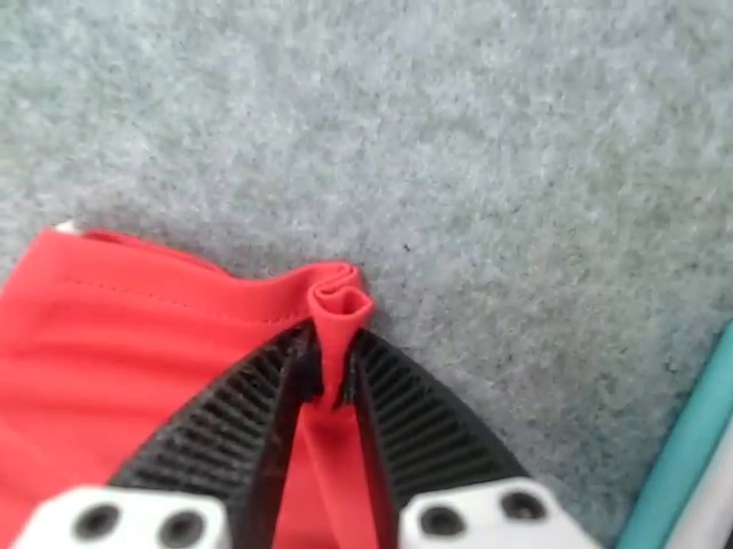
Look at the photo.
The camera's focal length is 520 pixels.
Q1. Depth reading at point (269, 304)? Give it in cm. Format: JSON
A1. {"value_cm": 11.7}

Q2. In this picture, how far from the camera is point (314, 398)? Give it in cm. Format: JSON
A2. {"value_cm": 12.1}

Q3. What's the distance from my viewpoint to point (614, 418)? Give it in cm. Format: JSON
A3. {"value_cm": 12.6}

